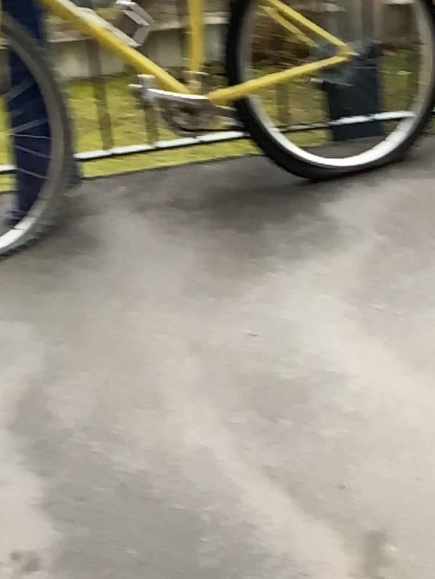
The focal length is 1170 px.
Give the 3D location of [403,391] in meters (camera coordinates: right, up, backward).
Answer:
(0.37, -0.21, -2.33)

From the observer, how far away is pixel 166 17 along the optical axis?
3060mm

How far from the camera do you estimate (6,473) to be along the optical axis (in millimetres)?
2221

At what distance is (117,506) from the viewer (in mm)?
2105

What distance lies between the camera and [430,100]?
3325 mm

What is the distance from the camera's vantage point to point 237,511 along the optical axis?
6.74 feet

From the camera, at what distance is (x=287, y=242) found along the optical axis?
9.65ft

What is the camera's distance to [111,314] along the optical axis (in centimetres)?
272

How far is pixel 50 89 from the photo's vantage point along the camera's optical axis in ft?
10.1

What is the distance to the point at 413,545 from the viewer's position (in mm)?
1927

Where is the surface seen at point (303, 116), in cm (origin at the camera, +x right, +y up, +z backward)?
(24, 46, -321)
